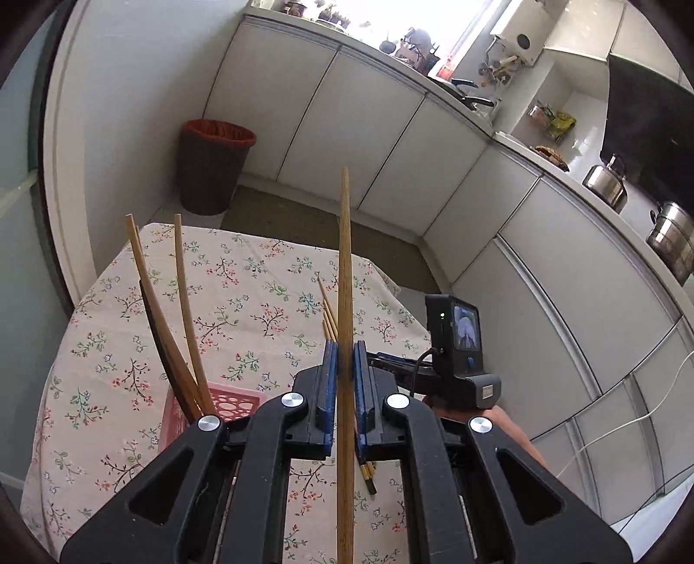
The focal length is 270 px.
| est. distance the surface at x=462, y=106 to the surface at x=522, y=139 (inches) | 26.0 |
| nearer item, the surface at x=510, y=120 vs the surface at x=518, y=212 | surface at x=518, y=212 |
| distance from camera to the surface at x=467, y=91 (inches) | 41.8 |
